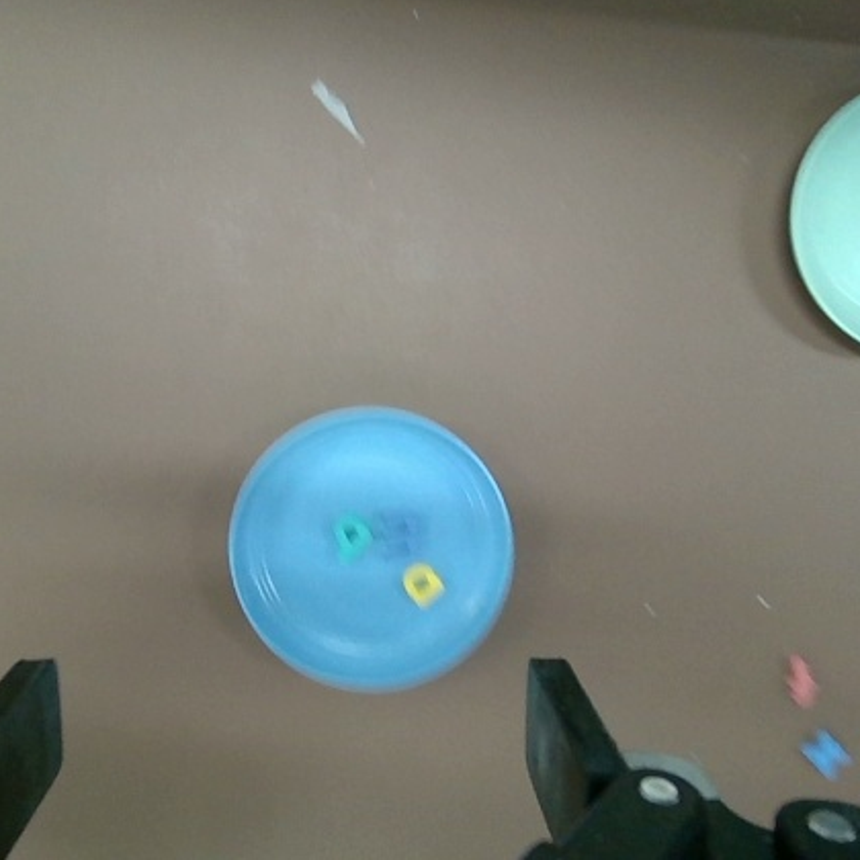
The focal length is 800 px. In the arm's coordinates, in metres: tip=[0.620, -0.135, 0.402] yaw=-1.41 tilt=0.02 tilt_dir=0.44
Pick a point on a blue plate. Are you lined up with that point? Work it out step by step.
Blue plate: pixel (369, 523)
Going straight down, the gripper lands at: (335, 426)
Error right in the picture ≈ 0.023 m
Error up in the picture ≈ -0.071 m
Picture right, in the arm's axes = (cos(yaw), sin(yaw)) = (cos(-1.41), sin(-1.41)) = (0.160, -0.987)
Picture up, in the arm's axes = (-sin(yaw), cos(yaw)) = (0.987, 0.160)
Move = error right · picture right + error up · picture up = 0.023 · (0.160, -0.987) + (-0.071) · (0.987, 0.160) = (-0.066, -0.034) m
Goal = tip + move = (0.620, -0.135) + (-0.066, -0.034) = (0.554, -0.169) m
Length of the move = √((-0.066)² + (-0.034)²) = 0.074 m
Lined up (within 0.02 m)? 0.074 ≥ 0.02, so no
